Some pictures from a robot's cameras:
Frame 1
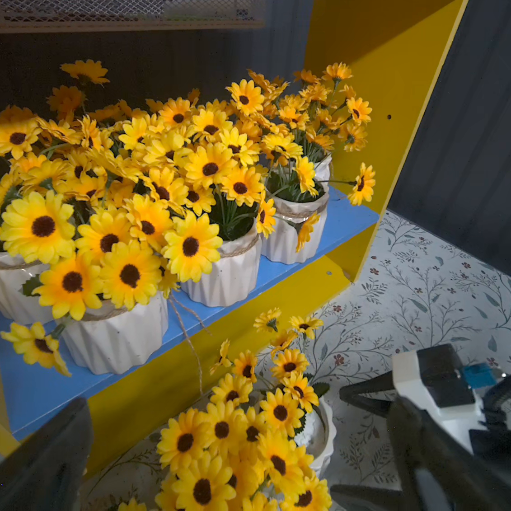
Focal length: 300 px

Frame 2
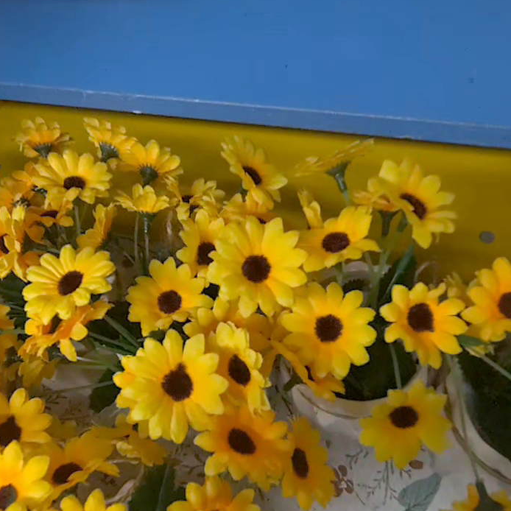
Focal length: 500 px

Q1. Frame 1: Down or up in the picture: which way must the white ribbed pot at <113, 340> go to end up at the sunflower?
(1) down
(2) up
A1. 2

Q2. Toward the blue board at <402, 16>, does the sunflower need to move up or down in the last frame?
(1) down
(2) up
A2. 2

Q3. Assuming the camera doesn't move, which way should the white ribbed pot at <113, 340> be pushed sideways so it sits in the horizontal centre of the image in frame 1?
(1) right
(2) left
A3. 1

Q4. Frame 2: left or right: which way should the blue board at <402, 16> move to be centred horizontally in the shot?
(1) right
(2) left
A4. 2

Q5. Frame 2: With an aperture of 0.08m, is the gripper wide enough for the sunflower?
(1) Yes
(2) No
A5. 1

